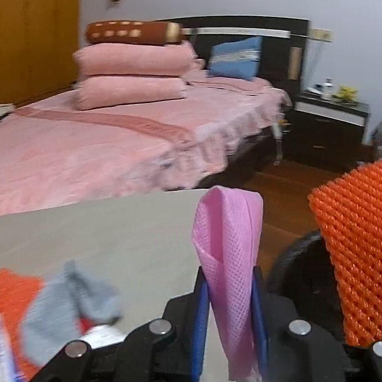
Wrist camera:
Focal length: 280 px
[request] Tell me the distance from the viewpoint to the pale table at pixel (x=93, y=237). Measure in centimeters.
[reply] 40.0 cm
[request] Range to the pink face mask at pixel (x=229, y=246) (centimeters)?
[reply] 10.2 cm
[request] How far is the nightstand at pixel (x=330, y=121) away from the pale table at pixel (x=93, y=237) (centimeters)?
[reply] 163.0 cm
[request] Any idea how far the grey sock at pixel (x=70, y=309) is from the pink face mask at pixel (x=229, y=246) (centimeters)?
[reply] 19.7 cm
